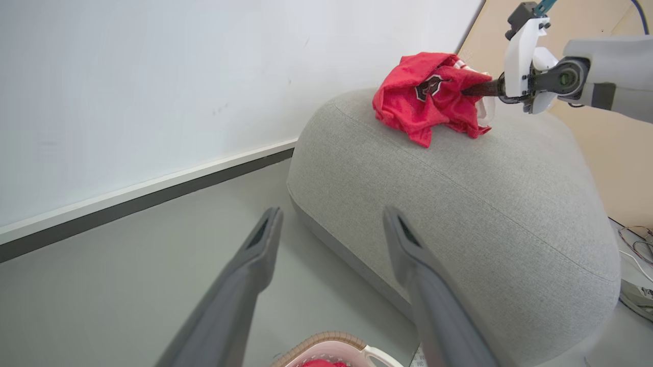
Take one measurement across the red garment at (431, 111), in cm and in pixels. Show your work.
Physical span ≈ 14.9 cm
Edges: (415, 141), (461, 61)
Span in pixels = √((461 - 415)² + (141 - 61)²) = 92 px
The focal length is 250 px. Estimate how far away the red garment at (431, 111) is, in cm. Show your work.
Depth = focal length × physical span / span in pixels = 250 × 14.9 / 92 = 40.5 cm
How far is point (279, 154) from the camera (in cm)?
79.1
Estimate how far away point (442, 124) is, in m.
0.427
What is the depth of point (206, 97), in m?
0.506
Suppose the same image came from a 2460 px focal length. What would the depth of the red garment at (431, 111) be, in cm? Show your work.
Depth = focal length × physical span / span in pixels = 2460 × 14.9 / 92 = 398.4 cm
